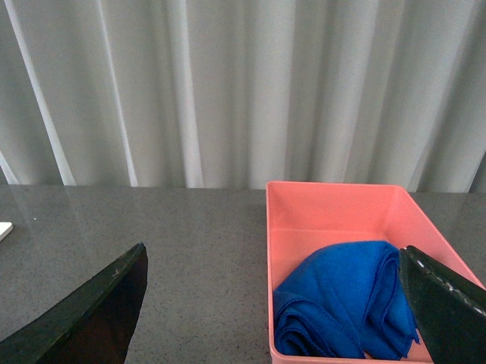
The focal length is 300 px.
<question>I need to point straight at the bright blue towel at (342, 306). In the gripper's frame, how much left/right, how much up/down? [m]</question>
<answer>right by 0.104, then down by 0.221</answer>
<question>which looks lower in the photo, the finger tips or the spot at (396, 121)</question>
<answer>the finger tips</answer>
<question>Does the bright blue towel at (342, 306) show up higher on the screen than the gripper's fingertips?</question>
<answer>no</answer>
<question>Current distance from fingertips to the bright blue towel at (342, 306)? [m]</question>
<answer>0.288</answer>
